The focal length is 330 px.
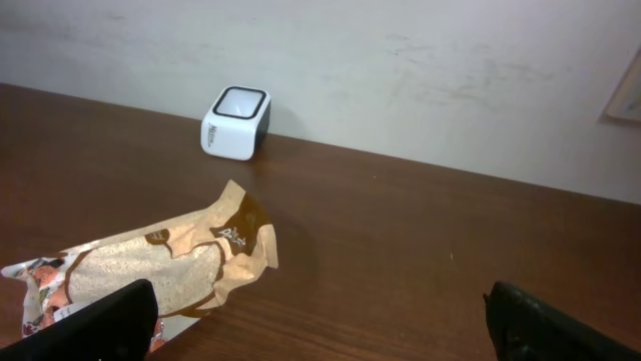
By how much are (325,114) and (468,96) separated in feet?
0.829

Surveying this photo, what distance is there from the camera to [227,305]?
0.951 feet

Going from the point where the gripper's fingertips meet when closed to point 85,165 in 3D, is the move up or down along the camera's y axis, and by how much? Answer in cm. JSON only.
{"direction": "up", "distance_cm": 5.4}

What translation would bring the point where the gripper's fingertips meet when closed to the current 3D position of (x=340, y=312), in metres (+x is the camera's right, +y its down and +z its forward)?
(0.021, 0.087, 0.203)

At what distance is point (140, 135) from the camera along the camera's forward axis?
574mm

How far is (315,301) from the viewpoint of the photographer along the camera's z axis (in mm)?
305

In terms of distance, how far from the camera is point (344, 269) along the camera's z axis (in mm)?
347

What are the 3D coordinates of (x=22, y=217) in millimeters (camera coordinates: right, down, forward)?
(-329, 42, 359)

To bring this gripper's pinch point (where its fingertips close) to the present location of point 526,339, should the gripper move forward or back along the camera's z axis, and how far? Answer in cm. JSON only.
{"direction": "back", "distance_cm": 1.8}

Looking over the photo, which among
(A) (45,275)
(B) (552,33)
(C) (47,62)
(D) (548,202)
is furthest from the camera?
(C) (47,62)

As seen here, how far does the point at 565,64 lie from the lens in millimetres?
503

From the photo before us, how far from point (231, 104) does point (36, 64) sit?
1.643ft

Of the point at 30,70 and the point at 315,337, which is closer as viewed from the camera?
the point at 315,337

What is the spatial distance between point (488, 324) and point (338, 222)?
1.076 ft

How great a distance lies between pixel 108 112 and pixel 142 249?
1.507ft

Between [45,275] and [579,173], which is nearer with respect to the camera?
[45,275]

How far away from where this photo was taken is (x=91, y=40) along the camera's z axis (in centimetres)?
64.6

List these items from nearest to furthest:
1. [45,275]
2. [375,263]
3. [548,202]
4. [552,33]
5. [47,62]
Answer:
[45,275] → [375,263] → [552,33] → [548,202] → [47,62]

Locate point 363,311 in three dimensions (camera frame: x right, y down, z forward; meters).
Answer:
(0.042, 0.123, 0.302)

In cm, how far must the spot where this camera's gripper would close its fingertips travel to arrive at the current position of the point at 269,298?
22.5

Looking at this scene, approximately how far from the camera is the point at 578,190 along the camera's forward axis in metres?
0.585

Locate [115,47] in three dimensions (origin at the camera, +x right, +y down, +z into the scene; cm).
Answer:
(-40.2, -26.2, 64.2)

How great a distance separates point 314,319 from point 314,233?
0.122 m

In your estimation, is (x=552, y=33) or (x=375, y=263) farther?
(x=552, y=33)

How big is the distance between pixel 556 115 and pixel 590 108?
48 mm

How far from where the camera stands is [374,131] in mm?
614

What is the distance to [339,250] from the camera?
0.374 m
